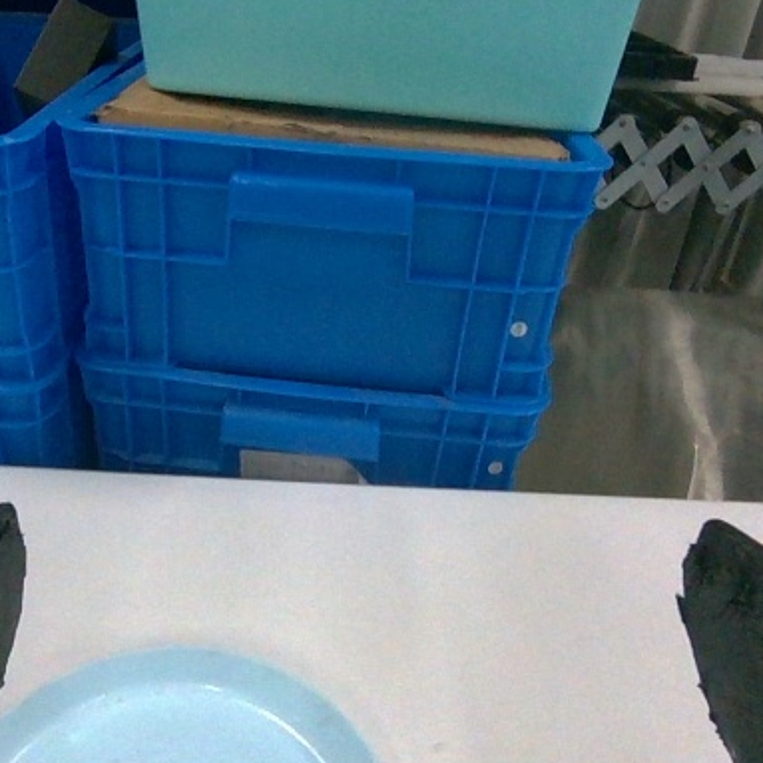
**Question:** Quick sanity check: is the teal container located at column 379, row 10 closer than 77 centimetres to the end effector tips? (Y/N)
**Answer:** Y

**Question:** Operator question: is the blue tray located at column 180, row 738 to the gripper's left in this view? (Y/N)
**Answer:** Y

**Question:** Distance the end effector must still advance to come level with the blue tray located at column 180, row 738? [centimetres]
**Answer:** Close to 14.3 centimetres.

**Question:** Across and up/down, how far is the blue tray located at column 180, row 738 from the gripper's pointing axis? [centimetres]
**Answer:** It's 5.5 centimetres left and 25.1 centimetres down in the gripper's frame.

